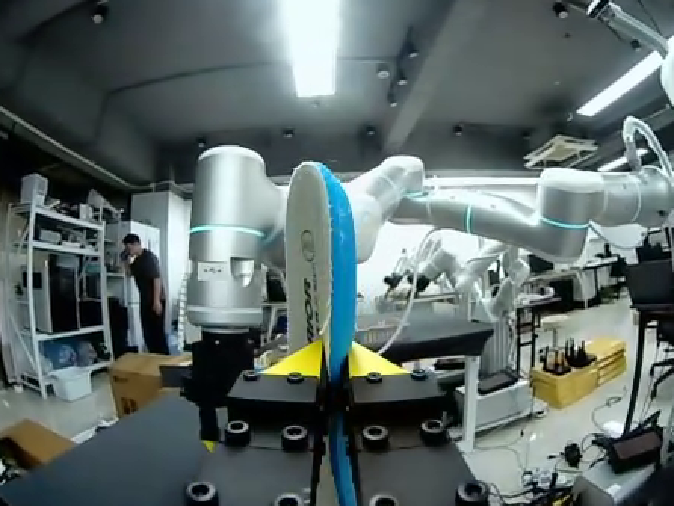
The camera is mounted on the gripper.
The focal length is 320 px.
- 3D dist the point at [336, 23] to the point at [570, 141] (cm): 414
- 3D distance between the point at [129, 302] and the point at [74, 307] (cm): 88
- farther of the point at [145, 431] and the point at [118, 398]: point at [118, 398]
